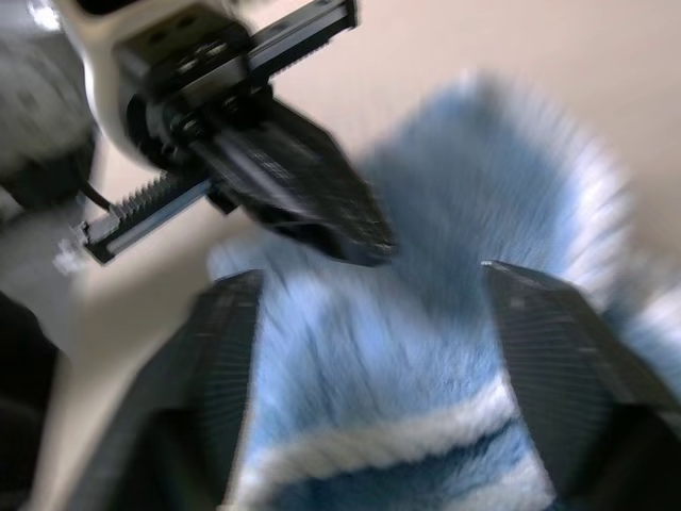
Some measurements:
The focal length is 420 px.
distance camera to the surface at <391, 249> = 0.09 metres
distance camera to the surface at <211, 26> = 0.12 metres
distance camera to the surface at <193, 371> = 0.06 metres
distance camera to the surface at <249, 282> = 0.09 metres
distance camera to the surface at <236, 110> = 0.13 metres
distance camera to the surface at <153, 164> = 0.14 metres
